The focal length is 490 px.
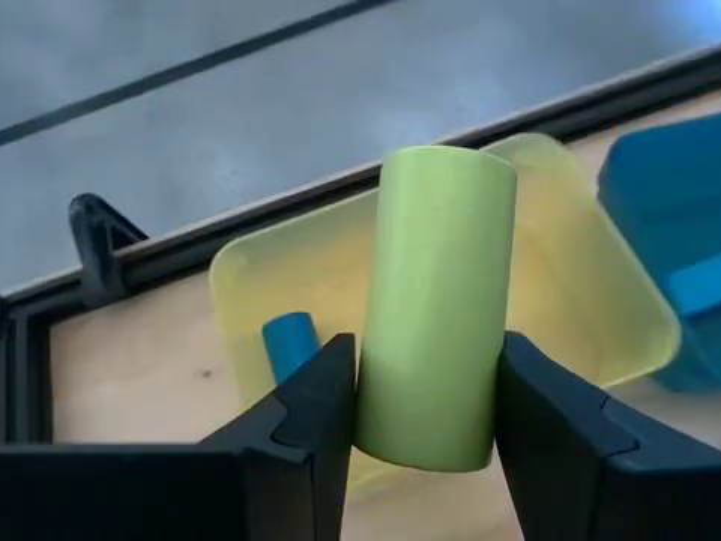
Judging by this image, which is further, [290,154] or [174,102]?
[174,102]

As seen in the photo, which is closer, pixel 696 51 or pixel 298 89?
pixel 696 51

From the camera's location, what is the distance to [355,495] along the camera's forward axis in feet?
0.821

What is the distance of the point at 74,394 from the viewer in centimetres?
29.2

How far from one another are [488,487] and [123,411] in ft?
0.689

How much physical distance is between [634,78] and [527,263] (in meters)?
0.144

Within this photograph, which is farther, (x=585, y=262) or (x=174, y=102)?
(x=174, y=102)

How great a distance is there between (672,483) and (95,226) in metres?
0.326

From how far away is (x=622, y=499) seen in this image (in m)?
0.055

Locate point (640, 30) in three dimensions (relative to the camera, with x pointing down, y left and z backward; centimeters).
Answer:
(-70.5, -82.4, -141.9)

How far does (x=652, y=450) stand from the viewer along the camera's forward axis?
0.190 ft

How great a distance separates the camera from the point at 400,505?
9.63 inches

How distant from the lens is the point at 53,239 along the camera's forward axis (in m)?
1.392

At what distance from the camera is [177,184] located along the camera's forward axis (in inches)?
55.53

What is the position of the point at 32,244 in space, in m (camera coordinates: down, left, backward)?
(-0.076, 0.947, -1.398)

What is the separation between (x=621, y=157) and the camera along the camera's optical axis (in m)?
0.242

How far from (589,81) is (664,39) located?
276 mm
